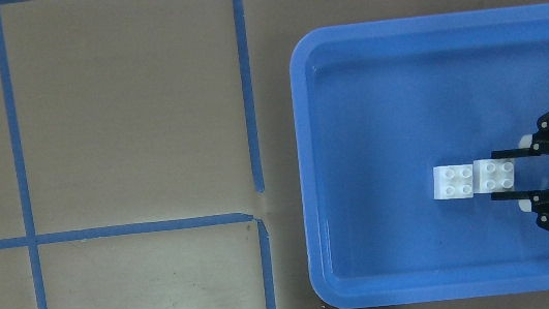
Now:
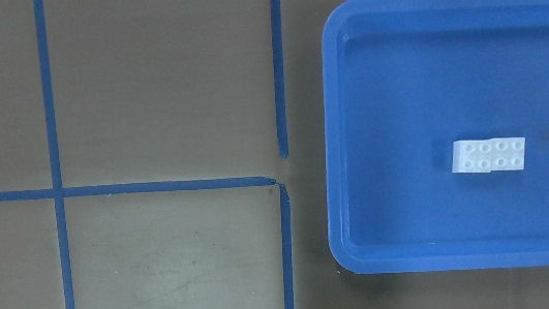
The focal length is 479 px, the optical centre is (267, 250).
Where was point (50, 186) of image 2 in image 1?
[23, 234]
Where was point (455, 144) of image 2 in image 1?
[435, 170]
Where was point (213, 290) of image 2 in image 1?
out of view
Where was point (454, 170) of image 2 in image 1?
[435, 196]
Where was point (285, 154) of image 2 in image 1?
[261, 189]
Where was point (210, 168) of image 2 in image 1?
[185, 208]
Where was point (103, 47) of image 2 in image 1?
[70, 90]
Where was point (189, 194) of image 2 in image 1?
[165, 235]
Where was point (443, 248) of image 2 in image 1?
[429, 277]
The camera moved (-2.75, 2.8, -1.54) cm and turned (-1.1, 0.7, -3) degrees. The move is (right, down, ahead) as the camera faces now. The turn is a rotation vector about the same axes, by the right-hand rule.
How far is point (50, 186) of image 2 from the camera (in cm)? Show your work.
In image 1: (23, 234)
Lens distortion: small
Corrected for the turn = (23, 234) rotated by (1.1, -0.7, 3) degrees = (17, 212)
Parallax in x = 17 - 50 = -33 px
Pixels from centre = 17 - 267 = -250 px
Depth = (focal length · move right - pixels from centre · move ahead) / parallax = (479 · (-2.75) - (-250) · (-1.54)) / (-33) = (-1317.25 - 385) / (-33) = -1702.25 / (-33) = 51.6 cm
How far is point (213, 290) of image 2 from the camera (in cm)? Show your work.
In image 1: out of view, so can't triangulate
Estimated depth ≈ 52.1 cm
